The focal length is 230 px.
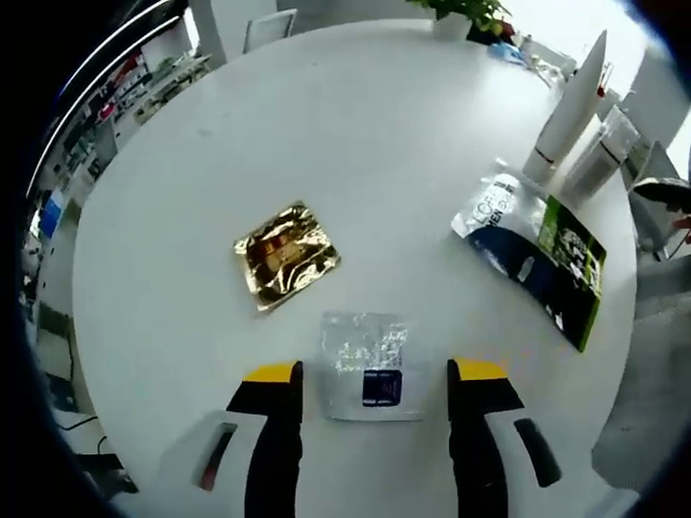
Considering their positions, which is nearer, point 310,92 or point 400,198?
point 400,198

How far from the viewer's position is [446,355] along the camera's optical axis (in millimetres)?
122

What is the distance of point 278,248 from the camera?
0.149 meters

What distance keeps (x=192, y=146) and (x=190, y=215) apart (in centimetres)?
14.7

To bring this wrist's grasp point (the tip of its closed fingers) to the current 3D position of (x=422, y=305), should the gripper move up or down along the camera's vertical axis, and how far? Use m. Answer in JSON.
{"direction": "up", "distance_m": 0.026}

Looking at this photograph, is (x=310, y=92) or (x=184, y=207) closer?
(x=184, y=207)

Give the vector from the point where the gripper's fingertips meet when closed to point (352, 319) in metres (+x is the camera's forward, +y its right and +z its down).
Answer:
(0.007, -0.007, -0.018)

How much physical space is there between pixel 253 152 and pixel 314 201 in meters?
0.106

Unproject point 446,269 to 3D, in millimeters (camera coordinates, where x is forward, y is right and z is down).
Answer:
(142, 50, 3)

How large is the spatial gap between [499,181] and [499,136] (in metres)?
0.087

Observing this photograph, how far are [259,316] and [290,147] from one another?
0.520 feet

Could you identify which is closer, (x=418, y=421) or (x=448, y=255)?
(x=418, y=421)

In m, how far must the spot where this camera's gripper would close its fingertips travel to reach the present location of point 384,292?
0.038

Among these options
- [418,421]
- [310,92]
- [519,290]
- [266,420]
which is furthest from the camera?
[310,92]

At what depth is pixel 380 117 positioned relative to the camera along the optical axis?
0.683ft

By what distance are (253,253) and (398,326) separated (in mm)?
111

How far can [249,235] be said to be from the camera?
154 millimetres

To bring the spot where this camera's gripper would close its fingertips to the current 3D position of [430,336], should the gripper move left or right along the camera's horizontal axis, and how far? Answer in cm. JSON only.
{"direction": "right", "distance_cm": 3.9}

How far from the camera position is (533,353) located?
118 millimetres

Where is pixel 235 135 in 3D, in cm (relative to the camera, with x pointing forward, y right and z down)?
(21.0, -16.1, -15.7)

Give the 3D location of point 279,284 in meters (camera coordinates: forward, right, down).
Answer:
(0.140, -0.057, 0.013)

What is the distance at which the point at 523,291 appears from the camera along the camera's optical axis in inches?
5.29

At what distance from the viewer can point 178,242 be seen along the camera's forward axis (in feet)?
0.509

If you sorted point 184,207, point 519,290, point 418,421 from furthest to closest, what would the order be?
1. point 184,207
2. point 519,290
3. point 418,421

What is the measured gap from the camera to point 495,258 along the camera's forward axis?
0.463 feet

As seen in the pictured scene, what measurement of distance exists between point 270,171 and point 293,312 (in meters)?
0.129

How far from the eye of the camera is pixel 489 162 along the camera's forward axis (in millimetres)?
182
